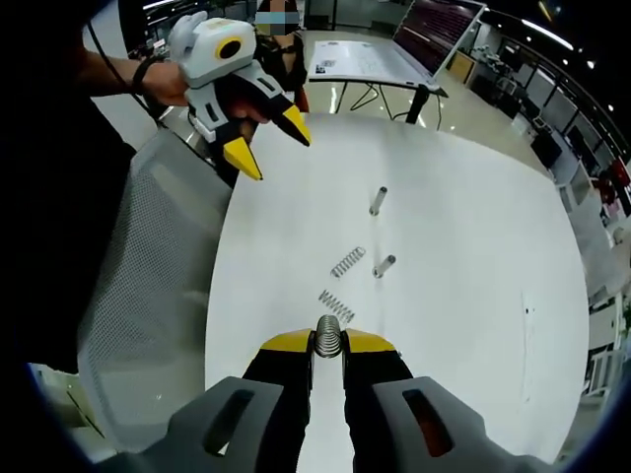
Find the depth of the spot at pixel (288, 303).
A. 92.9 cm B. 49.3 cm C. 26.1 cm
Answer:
C.
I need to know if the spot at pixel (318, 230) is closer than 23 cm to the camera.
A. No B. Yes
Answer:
A.
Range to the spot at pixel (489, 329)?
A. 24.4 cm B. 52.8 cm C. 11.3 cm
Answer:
A.
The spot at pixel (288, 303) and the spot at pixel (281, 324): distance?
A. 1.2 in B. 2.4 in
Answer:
A.
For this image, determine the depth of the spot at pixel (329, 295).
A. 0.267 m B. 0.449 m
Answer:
A.
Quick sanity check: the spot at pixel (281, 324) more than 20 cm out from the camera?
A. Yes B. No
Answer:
A.
